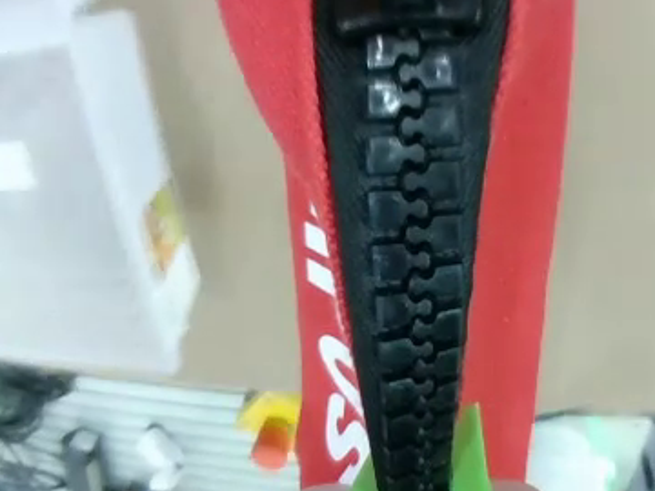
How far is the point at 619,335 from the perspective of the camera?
0.40 metres

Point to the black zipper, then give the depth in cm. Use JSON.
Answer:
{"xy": [408, 266], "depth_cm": 8.8}

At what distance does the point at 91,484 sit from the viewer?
2.693ft

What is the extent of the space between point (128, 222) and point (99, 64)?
0.275 ft

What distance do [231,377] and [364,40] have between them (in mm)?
445

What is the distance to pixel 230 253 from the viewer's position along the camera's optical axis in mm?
425

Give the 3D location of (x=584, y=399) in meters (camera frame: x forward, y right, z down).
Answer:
(0.440, 0.183, 0.111)

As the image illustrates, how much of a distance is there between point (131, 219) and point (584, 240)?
0.836 feet

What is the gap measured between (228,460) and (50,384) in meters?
0.24

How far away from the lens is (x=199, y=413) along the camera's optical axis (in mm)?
752

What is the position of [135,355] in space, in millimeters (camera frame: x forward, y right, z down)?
(398, -121, 67)

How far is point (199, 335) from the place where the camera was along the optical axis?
1.564 feet

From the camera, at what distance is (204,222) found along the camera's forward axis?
0.41m

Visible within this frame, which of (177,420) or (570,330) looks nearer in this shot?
(570,330)

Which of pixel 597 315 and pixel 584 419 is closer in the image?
pixel 597 315

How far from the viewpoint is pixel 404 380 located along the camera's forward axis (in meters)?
0.10

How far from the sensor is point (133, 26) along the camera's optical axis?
0.34 m

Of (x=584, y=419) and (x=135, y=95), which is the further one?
(x=584, y=419)
